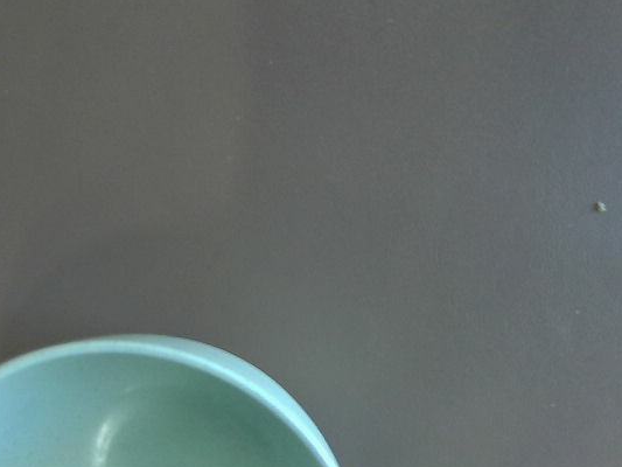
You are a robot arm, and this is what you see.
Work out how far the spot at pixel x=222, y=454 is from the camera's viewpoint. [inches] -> 7.6 in
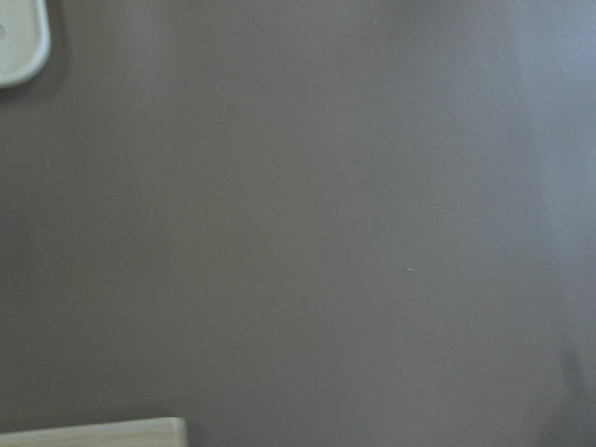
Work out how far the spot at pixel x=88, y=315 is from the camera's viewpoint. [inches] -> 11.9 in
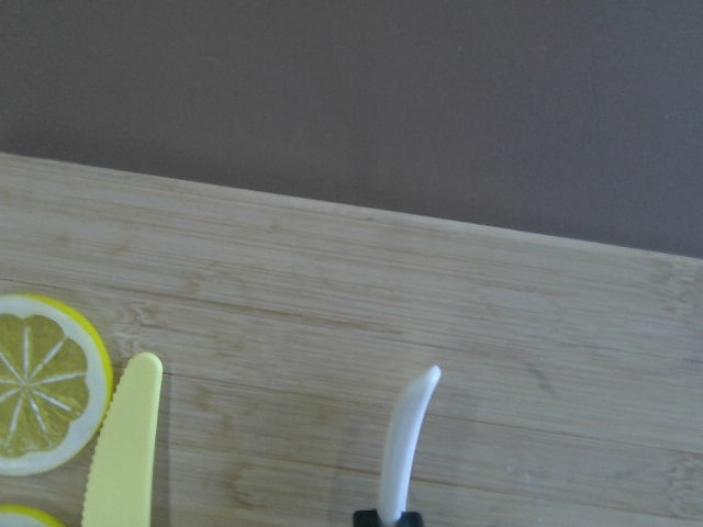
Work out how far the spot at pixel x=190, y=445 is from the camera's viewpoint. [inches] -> 6.5 in
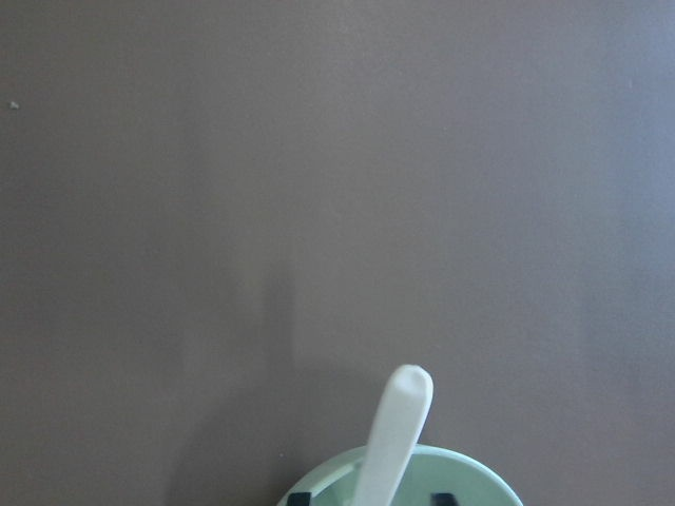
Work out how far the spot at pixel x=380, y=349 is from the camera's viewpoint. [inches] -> 10.1 in
